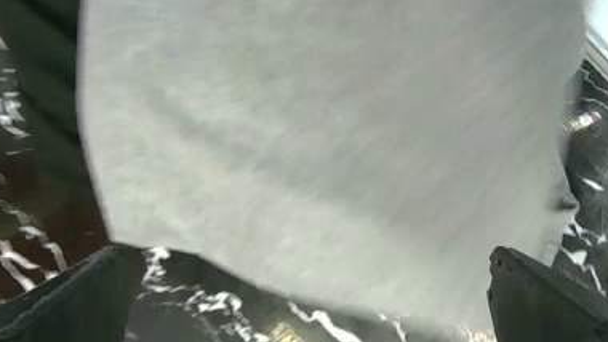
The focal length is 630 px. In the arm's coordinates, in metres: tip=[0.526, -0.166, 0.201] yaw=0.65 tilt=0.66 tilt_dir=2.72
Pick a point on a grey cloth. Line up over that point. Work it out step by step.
Grey cloth: at (333, 35)
Where the gripper would land: (431, 126)
Gap right in the image ≈ -0.045 m
Gap up in the image ≈ 0.042 m
Image right, in the arm's axes = (cos(yaw), sin(yaw)) = (cos(0.65), sin(0.65)) = (0.796, 0.605)
Image up, in the arm's axes = (-sin(yaw), cos(yaw)) = (-0.605, 0.796)
Move = gap right × image right + gap up × image up = -0.045 × (0.796, 0.605) + 0.042 × (-0.605, 0.796) = (-0.061, 0.006) m
Goal = tip + move = (0.526, -0.166) + (-0.061, 0.006) = (0.465, -0.160) m
Distance to move = √((-0.061)² + 0.006²) = 0.061 m
Lined up before moving (within 0.02 m)? 0.061 ≥ 0.02, so no
